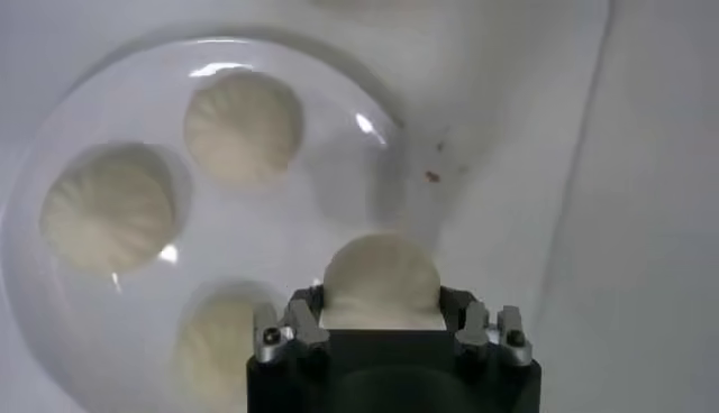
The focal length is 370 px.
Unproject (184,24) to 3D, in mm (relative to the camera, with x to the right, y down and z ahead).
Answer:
(-139, -145, 287)

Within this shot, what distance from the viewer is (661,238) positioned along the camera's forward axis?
41.1 centimetres

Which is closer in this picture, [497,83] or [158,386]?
[158,386]

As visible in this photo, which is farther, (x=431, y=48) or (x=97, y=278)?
(x=431, y=48)

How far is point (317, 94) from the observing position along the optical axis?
308 mm

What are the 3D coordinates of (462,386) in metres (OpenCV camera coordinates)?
(0.035, 0.063, 0.133)

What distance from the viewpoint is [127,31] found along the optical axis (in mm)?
278

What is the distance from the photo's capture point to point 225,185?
301 mm

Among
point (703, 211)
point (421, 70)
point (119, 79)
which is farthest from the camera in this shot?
point (703, 211)

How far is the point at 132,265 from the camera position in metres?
0.269

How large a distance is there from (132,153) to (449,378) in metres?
0.274

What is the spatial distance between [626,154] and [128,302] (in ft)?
1.623

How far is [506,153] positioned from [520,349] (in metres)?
0.253

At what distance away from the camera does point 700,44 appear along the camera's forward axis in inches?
15.99

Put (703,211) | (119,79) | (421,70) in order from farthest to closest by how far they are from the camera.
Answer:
(703,211), (421,70), (119,79)

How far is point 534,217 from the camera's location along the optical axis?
0.373 metres

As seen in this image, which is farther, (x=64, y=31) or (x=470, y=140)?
(x=470, y=140)

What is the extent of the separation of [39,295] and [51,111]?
0.136m

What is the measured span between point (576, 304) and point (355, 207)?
257mm

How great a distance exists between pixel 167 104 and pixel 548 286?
0.386 m

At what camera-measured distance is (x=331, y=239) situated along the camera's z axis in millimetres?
324

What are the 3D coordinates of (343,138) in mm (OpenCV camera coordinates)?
(-17, -62, 318)

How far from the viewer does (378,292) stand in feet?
0.687
